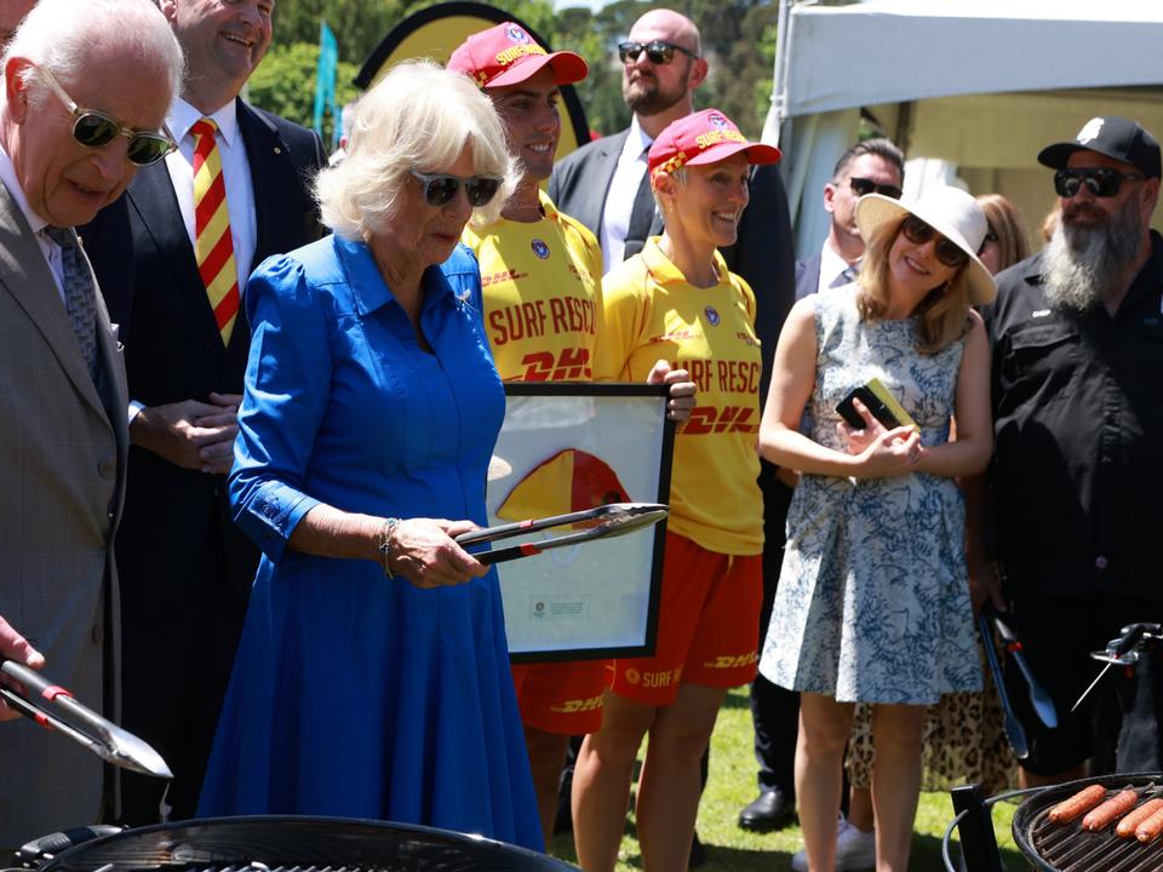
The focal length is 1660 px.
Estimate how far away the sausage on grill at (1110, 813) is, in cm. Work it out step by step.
Endpoints: (1083, 829), (1137, 794)
Actual size ≈ 10.7 cm
Apparent size = √((1137 − 1083)² + (829 − 794)²) = 64 px
Depth = focal length × actual size / apparent size = 1660 × 10.7 / 64 = 277.5 cm
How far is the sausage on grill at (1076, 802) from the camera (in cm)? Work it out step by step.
Endpoints: (1049, 821), (1105, 788)
Actual size ≈ 10.8 cm
Apparent size = √((1105 − 1049)² + (821 − 788)²) = 65 px
Depth = focal length × actual size / apparent size = 1660 × 10.8 / 65 = 275.8 cm
